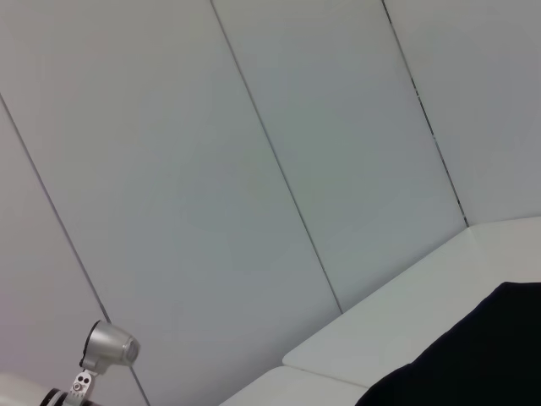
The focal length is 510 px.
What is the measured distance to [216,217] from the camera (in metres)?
0.904

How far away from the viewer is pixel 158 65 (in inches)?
34.25

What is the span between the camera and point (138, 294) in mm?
836

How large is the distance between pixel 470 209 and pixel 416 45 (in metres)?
0.378

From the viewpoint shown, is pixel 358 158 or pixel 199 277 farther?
pixel 358 158

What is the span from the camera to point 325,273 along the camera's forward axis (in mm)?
1000

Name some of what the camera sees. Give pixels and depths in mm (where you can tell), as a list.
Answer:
- table (389, 331): 826 mm
- shirt (473, 364)

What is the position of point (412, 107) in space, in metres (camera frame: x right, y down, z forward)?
(0.299, -0.211, 1.121)

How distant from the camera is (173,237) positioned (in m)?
0.867

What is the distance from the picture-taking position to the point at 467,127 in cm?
107.1

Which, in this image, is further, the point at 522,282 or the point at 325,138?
the point at 325,138

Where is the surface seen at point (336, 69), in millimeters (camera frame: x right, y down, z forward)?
(122, -272, 1035)

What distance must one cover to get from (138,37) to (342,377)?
0.628 m

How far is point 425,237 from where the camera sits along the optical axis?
1121 millimetres

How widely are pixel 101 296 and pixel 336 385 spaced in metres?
0.386

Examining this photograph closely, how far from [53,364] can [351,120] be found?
2.272ft

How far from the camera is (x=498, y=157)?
104.8 cm

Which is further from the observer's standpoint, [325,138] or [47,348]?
[325,138]
